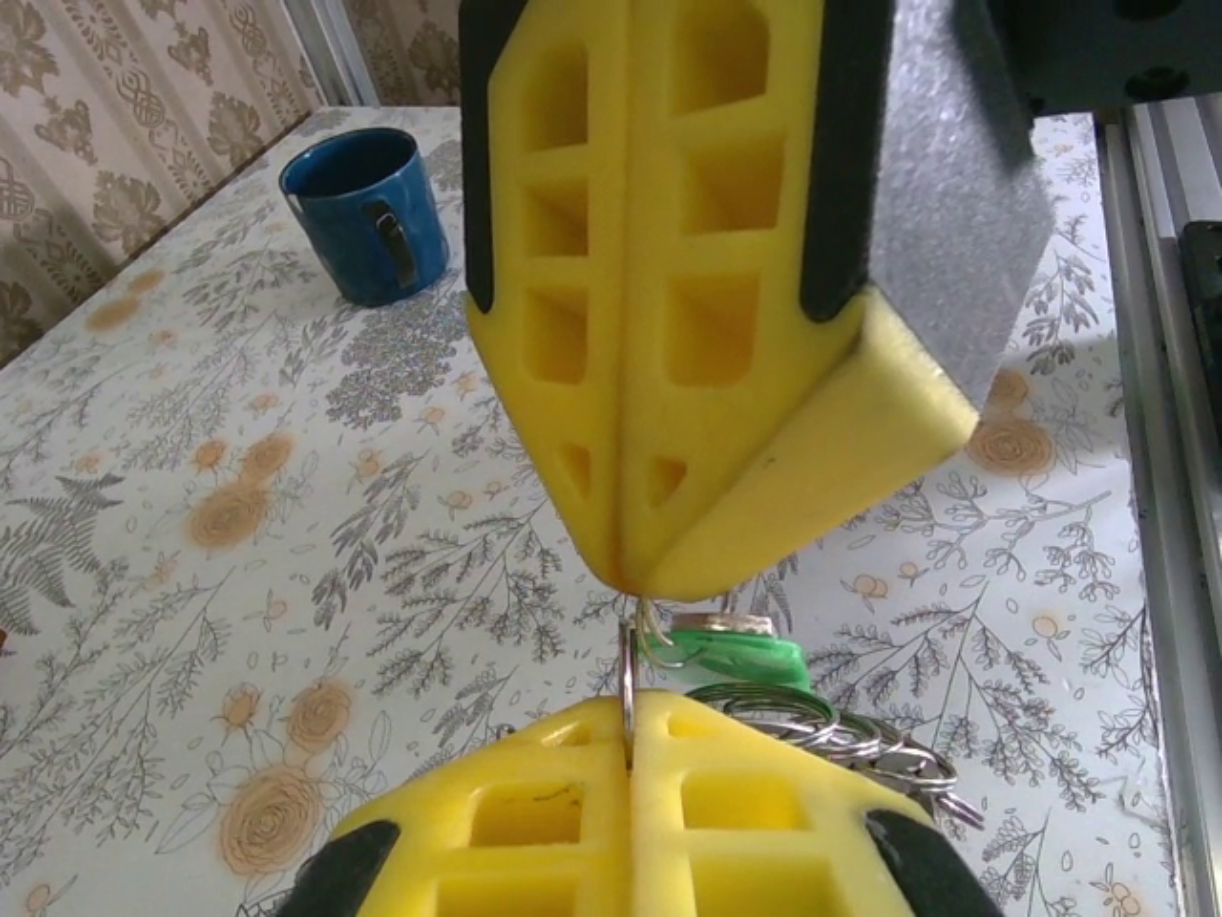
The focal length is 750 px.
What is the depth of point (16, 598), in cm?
38.0
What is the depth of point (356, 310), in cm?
51.0
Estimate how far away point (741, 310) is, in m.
0.069
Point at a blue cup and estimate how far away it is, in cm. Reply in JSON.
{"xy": [388, 190], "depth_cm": 44.5}
